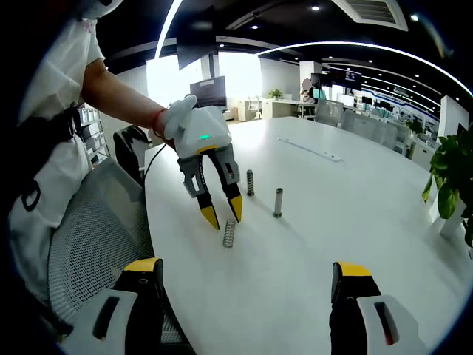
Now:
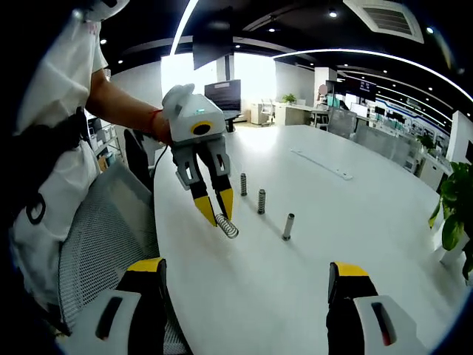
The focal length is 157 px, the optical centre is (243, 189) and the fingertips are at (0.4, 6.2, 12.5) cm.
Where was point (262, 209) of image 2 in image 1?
[251, 190]
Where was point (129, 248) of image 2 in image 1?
[122, 243]
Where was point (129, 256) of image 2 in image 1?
[122, 251]
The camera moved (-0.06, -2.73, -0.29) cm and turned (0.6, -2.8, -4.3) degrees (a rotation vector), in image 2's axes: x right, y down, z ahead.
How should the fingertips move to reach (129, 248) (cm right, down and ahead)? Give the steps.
In image 1: (122, 243)
Lens distortion: too large to triangulate
Estimated depth ≈ 22.3 cm
Right of the camera ≈ -21.4 cm
Down from the camera ≈ 11.1 cm
From the fingertips = (right, down, depth) - fingertips = (-21.4, 11.1, 22.3) - (0.4, 6.2, 12.5) = (-21.8, 4.9, 9.8) cm
Between the fingers? no
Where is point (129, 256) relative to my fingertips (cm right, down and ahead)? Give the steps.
In image 1: (122, 251)
Lens distortion: too large to triangulate
Estimated depth ≈ 20.8 cm
Right of the camera ≈ -20.4 cm
Down from the camera ≈ 12.0 cm
From the fingertips = (right, down, depth) - fingertips = (-20.4, 12.0, 20.8) - (0.4, 6.2, 12.5) = (-20.8, 5.8, 8.3) cm
Between the fingers? no
